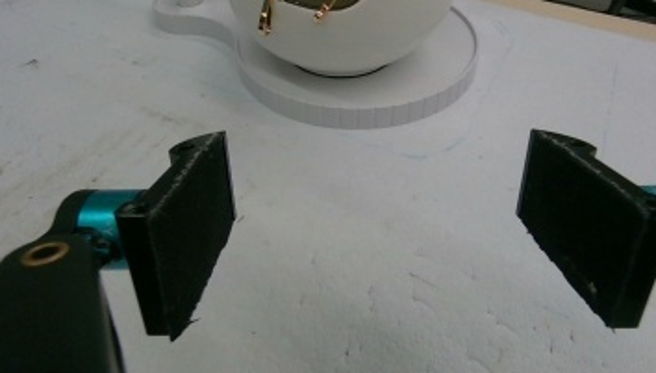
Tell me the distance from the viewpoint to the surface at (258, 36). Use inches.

8.4 in

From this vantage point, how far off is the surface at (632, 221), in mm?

72 mm

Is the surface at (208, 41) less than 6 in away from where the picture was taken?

no

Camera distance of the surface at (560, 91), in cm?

25.0 cm

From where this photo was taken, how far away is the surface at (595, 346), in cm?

14.8 cm

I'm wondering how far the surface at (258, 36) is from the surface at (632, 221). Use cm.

19.1 cm

